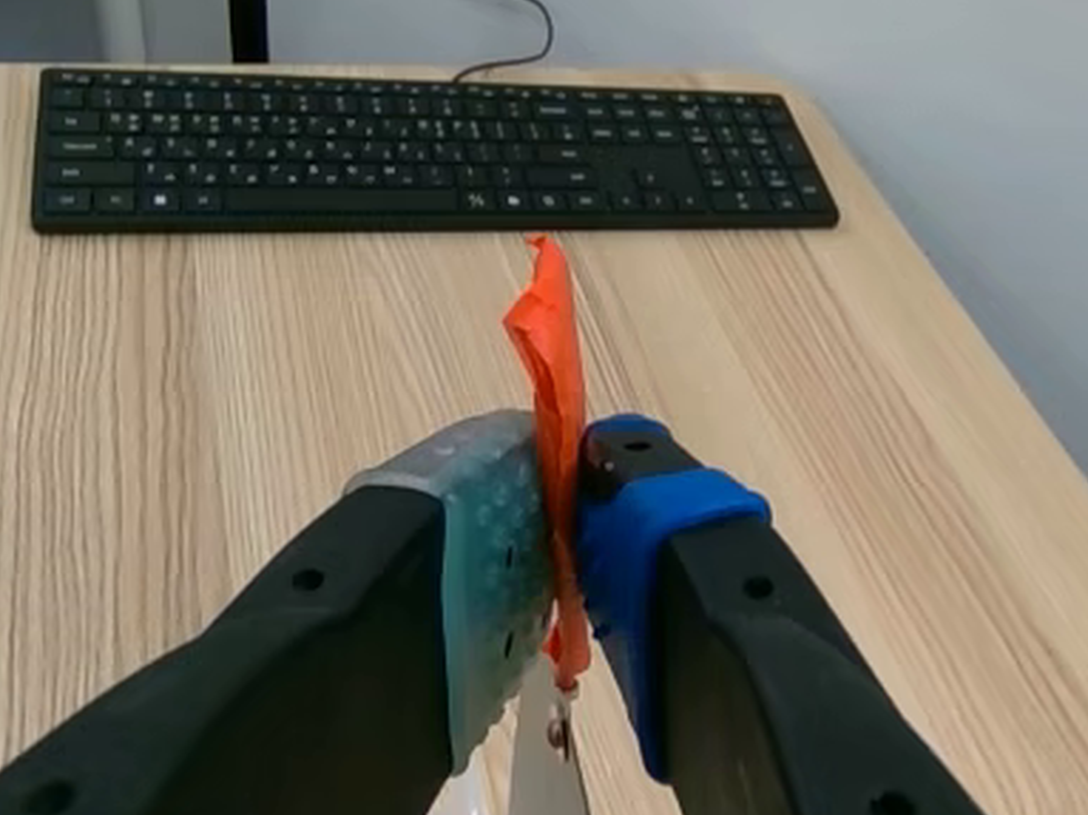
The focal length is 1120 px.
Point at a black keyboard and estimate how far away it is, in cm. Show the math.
Pixel: (430, 149)
Endpoints: (35, 151), (811, 151)
Size in pixels = 811 − 35 = 776 px
Real size ≈ 41.1 cm
Depth = focal length × real size / size in pixels = 1120 × 41.1 / 776 = 59.3 cm
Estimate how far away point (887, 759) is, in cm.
7.1
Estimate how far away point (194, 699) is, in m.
0.072
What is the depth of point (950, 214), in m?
0.765
